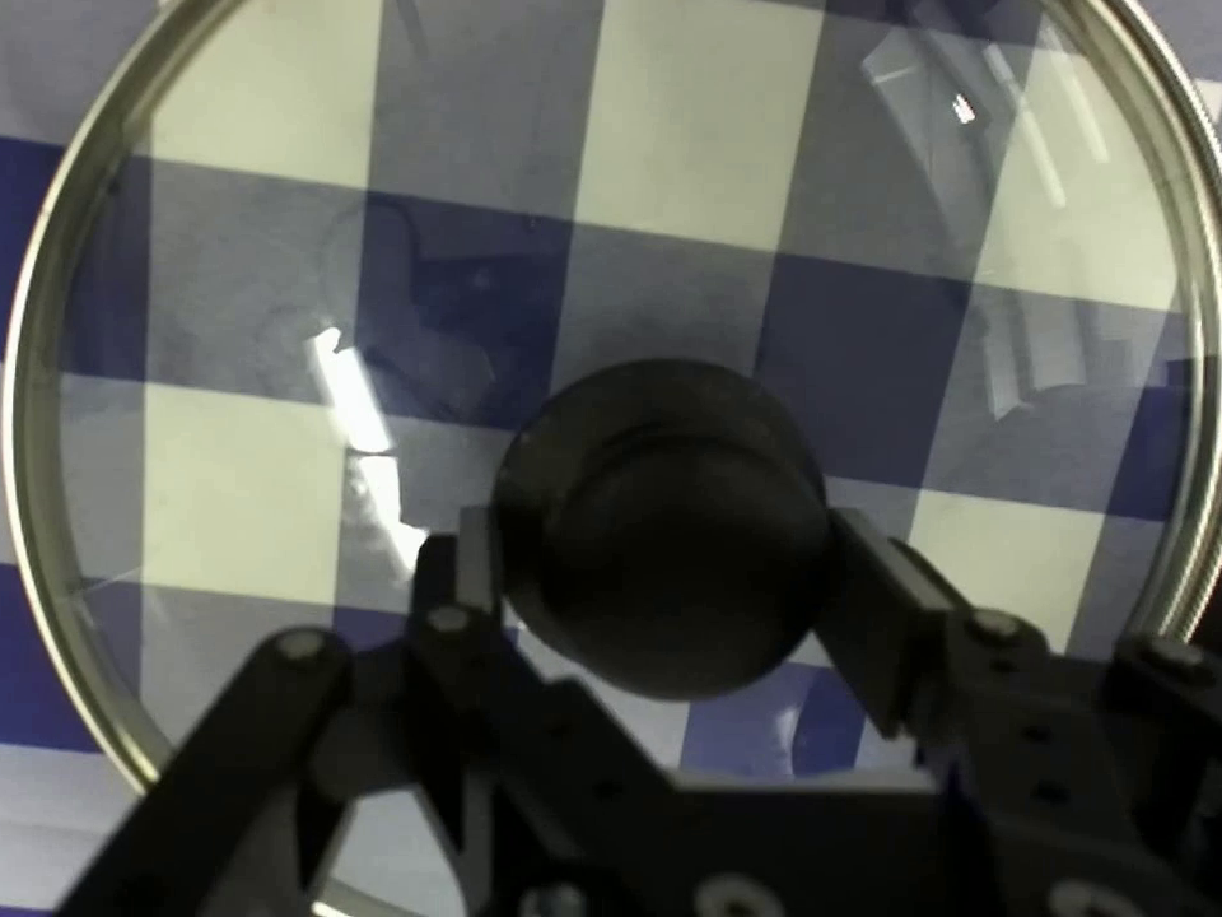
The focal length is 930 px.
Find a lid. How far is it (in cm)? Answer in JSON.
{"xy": [443, 201], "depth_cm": 18.4}
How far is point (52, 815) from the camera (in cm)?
22.0
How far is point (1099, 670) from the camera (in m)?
0.123
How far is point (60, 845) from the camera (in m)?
0.222
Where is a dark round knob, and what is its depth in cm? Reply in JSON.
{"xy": [663, 524], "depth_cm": 15.2}
